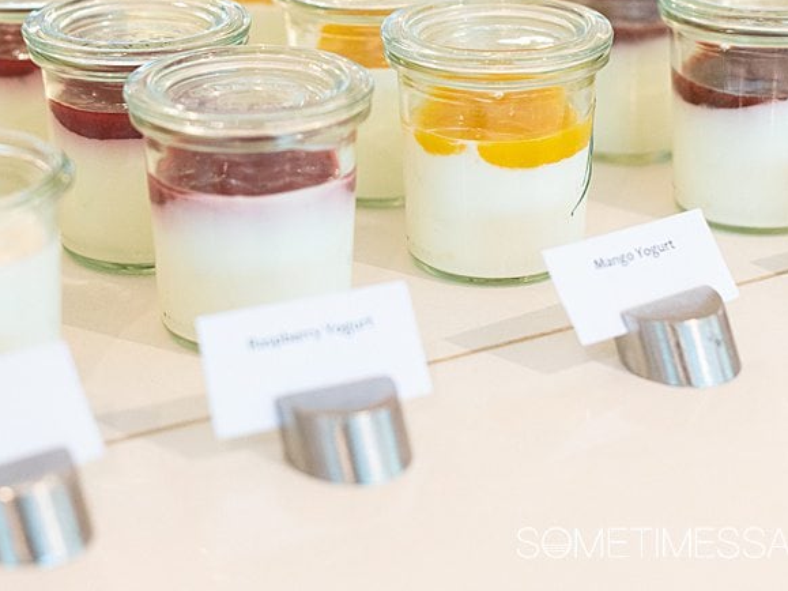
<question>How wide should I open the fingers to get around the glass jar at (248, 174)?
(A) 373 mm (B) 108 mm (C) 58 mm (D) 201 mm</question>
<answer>(C)</answer>
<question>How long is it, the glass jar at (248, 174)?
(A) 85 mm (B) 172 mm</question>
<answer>(A)</answer>
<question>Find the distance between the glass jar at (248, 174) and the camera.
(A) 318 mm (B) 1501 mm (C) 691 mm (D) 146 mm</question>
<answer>(C)</answer>
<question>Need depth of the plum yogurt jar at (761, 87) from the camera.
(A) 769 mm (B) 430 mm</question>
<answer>(A)</answer>
